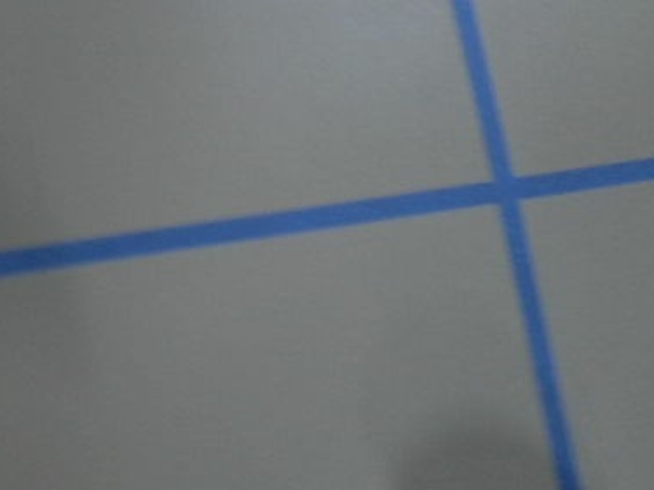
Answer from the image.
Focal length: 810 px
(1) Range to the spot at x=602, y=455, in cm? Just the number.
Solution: 34.7
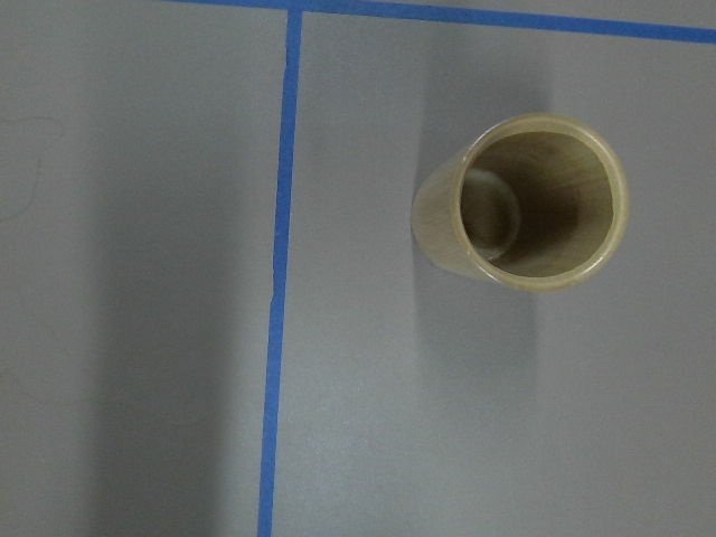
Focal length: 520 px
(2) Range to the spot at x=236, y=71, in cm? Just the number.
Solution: 35.2
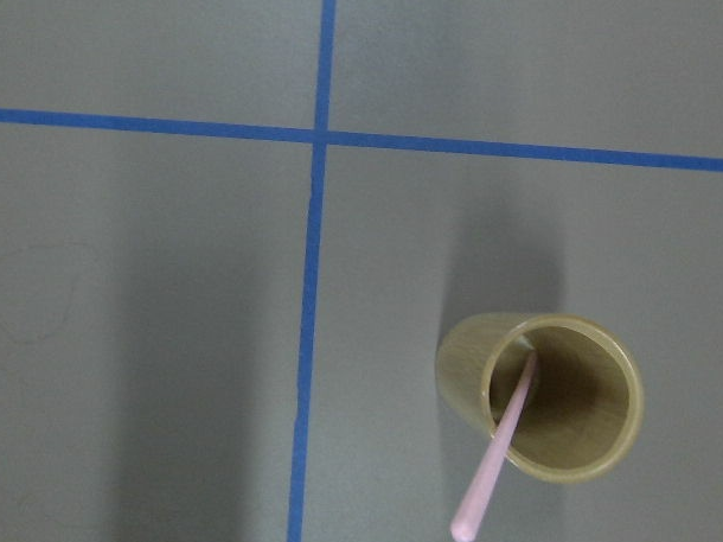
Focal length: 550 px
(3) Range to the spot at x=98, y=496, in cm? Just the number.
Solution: 38.2
